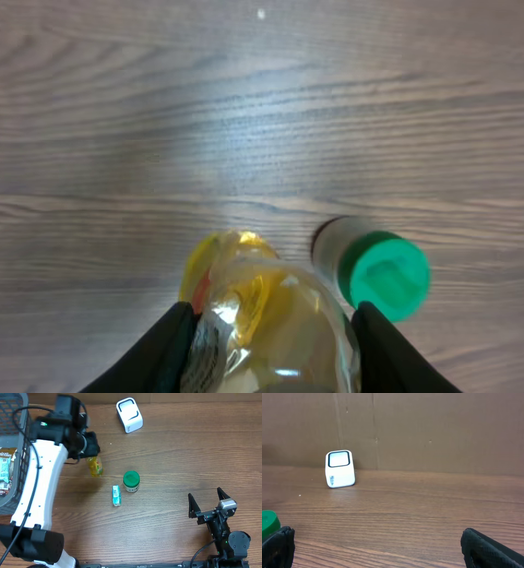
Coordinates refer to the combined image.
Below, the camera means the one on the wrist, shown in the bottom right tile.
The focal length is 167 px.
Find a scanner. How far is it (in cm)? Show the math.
Location: (340, 468)
Opposite edges: (325, 470), (353, 467)
Span in the image = √((353 - 325)² + (470 - 467)²) = 28 px
Real span ≈ 9.0 cm
Distance = focal length × real span / span in the image = 167 × 9.0 / 28 = 53.7 cm
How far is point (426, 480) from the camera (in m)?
0.556
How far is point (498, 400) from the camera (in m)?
0.475
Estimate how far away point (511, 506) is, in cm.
40.6
